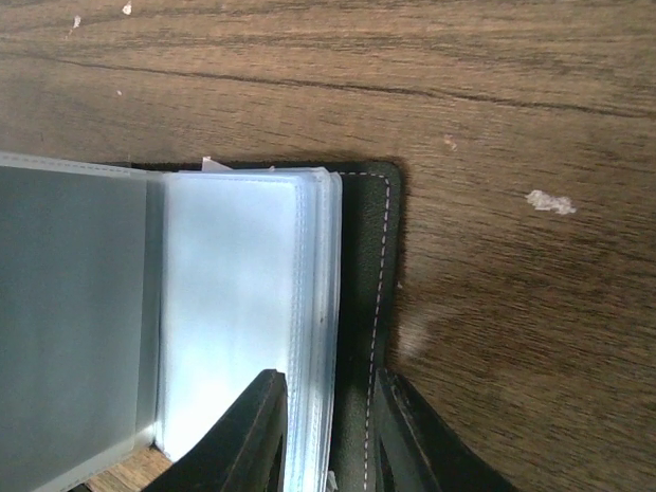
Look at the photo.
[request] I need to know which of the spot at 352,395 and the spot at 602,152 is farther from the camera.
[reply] spot at 352,395
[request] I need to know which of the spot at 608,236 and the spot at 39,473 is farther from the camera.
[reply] spot at 39,473
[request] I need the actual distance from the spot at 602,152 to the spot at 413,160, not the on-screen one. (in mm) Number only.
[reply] 39
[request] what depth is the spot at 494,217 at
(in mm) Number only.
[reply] 93
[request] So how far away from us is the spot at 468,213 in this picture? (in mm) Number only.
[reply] 96
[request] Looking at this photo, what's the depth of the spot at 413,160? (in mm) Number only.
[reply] 102
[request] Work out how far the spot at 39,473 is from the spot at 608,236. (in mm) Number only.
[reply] 147
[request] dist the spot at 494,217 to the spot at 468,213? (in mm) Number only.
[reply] 6
